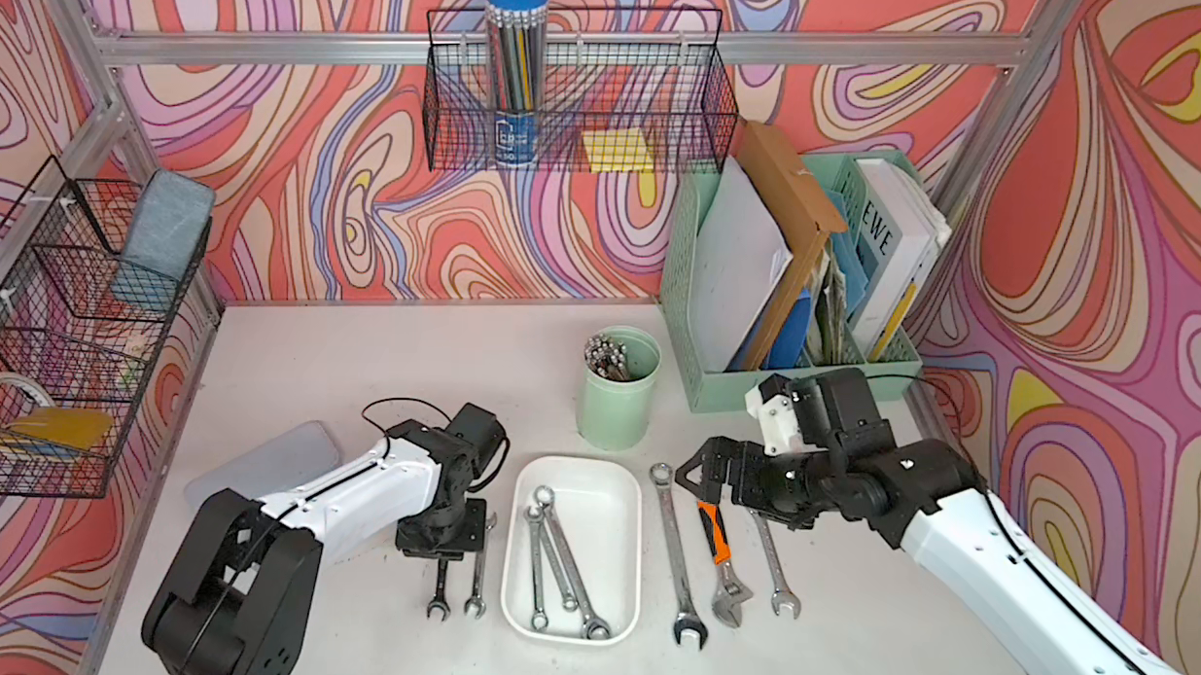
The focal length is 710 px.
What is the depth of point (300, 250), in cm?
118.3
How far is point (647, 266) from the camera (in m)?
1.214
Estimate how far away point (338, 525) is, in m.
0.534
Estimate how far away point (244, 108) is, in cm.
98.9
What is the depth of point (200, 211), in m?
0.830
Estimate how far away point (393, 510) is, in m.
0.608
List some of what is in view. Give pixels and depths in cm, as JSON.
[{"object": "large silver combination wrench", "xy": [688, 622], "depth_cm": 87.5}, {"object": "white paper folder", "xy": [743, 234], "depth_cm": 97.4}, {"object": "yellow sticky notes", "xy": [630, 150], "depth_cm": 93.1}, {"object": "blue lid pencil tube", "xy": [515, 88], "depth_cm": 79.4}, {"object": "drill bits in cup", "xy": [610, 359], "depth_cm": 92.1}, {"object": "green cup", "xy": [615, 411], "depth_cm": 98.4}]
